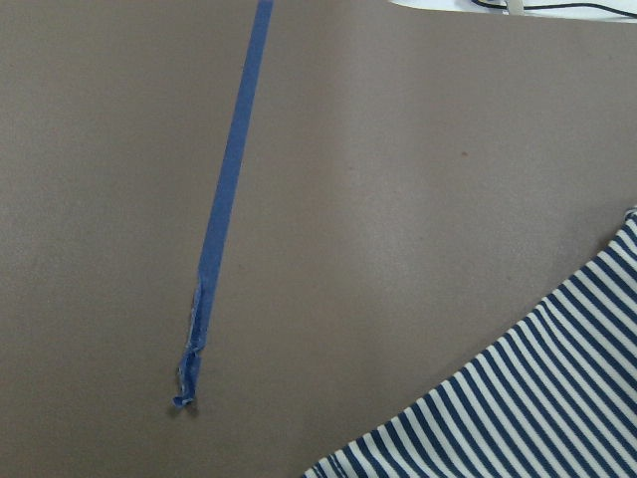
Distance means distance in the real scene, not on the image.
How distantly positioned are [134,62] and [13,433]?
0.21 metres

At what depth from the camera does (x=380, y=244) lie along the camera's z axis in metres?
0.22

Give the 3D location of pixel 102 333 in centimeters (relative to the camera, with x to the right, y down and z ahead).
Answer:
(-9.3, 3.9, 19.8)

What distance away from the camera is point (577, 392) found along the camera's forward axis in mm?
185

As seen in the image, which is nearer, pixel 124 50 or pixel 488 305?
pixel 488 305

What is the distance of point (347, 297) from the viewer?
206 mm

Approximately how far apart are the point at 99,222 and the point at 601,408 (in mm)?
234

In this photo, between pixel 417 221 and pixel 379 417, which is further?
pixel 417 221

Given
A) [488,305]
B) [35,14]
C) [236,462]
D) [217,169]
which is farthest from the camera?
[35,14]

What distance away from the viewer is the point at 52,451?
176 millimetres

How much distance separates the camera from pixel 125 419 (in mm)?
181

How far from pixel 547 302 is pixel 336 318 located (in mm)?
93

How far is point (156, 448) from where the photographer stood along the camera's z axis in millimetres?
176

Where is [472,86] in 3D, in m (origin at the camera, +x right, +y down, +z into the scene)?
(0.089, -0.090, 0.267)

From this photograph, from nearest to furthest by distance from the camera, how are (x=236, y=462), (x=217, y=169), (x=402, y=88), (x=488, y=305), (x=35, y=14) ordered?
(x=236, y=462)
(x=488, y=305)
(x=217, y=169)
(x=402, y=88)
(x=35, y=14)

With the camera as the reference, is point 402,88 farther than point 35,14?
No

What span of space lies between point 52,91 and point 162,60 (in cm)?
6.5

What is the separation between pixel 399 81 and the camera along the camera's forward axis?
0.882 feet

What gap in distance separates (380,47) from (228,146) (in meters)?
0.12

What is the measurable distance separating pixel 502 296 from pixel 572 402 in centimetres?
5.0

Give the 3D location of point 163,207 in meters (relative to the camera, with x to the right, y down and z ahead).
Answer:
(-0.076, -0.017, 0.228)

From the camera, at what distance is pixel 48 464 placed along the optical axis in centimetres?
17.3

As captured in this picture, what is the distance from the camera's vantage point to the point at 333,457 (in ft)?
0.57
